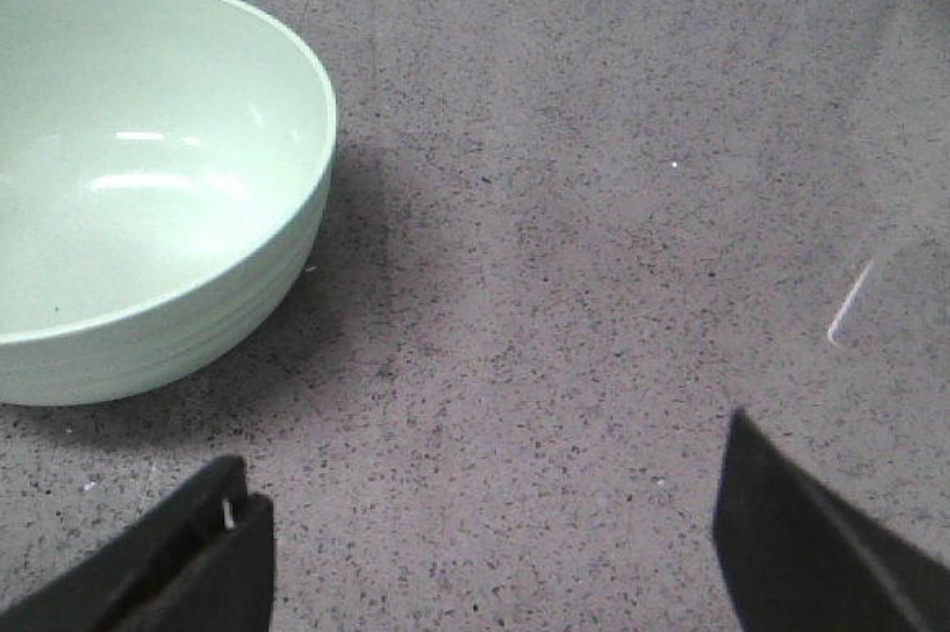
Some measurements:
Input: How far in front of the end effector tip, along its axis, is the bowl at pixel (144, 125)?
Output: 28.1 cm
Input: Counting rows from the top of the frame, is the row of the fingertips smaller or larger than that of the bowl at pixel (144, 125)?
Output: larger
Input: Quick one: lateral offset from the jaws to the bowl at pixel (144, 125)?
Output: 15.8 cm left
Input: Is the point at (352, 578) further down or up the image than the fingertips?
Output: down
